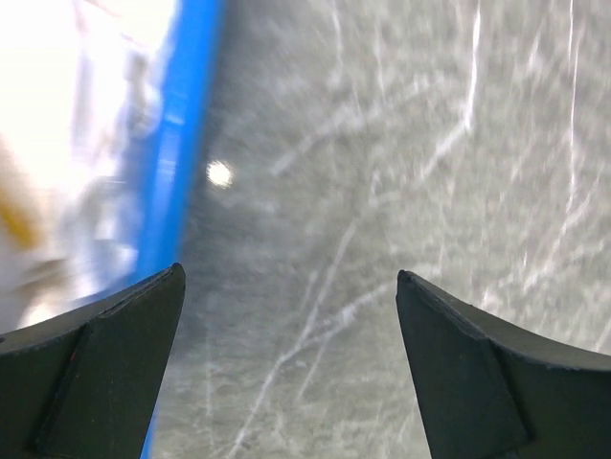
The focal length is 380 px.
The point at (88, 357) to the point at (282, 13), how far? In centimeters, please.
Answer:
My estimate is 27.9 cm.
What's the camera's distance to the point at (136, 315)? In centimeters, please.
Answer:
Estimated at 10.8 cm.
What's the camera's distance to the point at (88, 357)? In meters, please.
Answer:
Its depth is about 0.084 m.
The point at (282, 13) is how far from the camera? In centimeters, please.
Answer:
Somewhere near 28.4 cm.
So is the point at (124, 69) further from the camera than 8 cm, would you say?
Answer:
Yep.
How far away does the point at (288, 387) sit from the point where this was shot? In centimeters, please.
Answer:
Its depth is about 30.6 cm.
